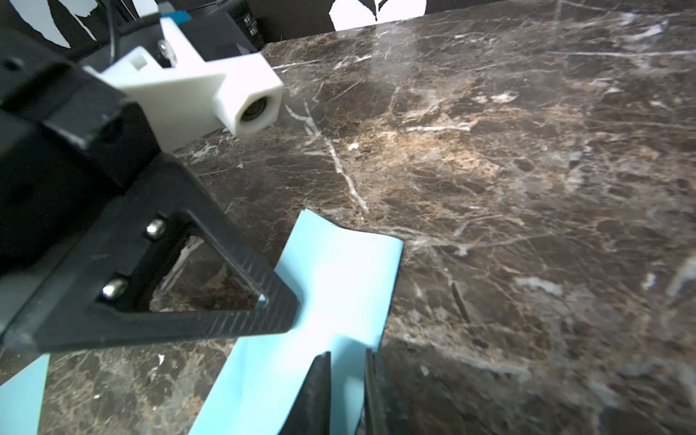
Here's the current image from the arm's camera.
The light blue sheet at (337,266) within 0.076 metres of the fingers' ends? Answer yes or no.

Yes.

